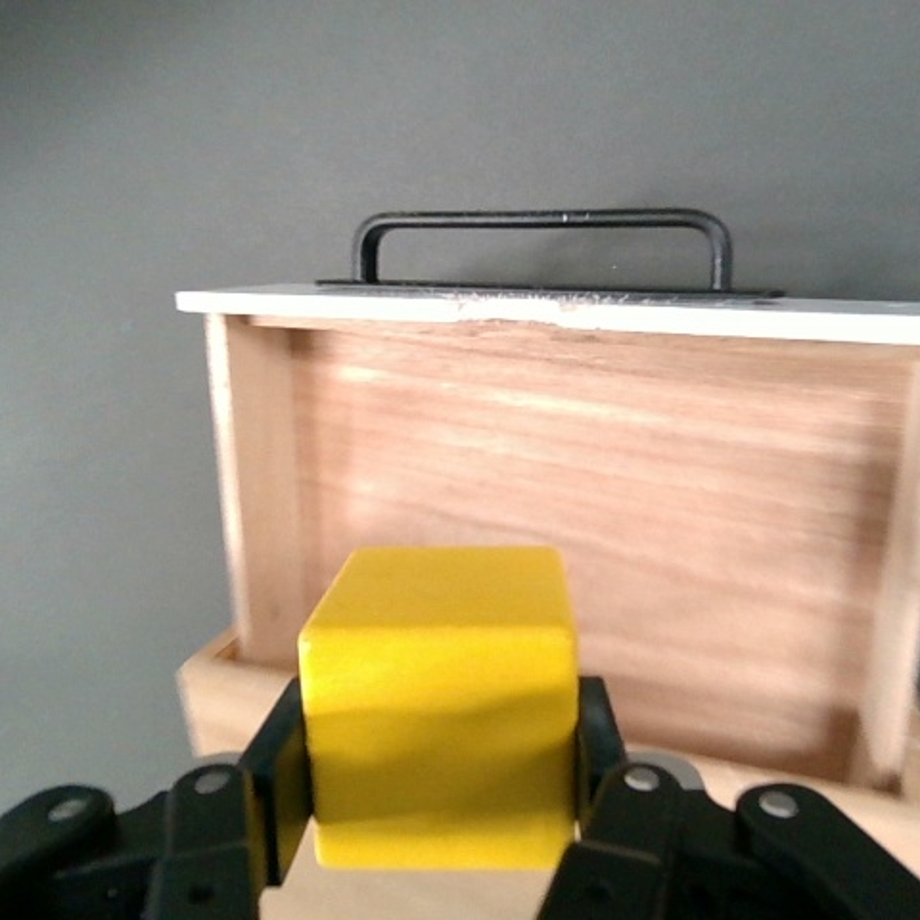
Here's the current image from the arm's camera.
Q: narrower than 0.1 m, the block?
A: yes
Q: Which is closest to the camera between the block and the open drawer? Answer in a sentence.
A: It looks like the block is nearer.
